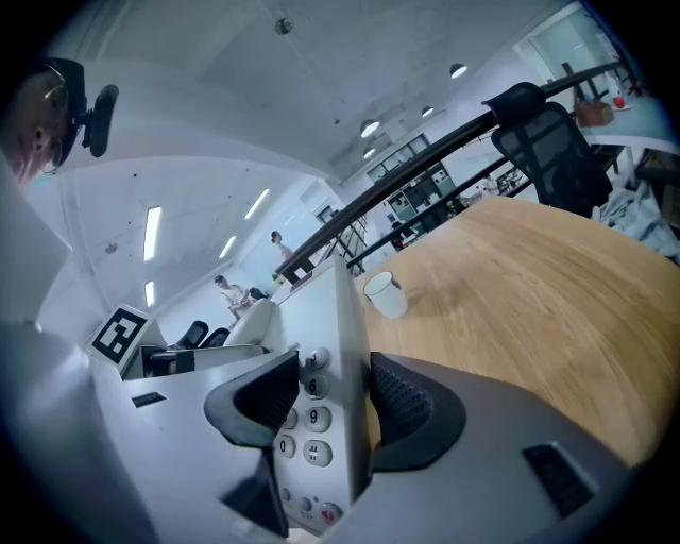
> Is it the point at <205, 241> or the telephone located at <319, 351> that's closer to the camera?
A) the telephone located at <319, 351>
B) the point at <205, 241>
A
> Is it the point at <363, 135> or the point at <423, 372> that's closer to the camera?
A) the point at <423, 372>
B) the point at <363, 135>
A
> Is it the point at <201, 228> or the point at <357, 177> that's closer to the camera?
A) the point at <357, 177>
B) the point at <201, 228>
B
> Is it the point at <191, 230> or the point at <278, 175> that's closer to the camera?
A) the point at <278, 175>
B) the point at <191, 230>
B
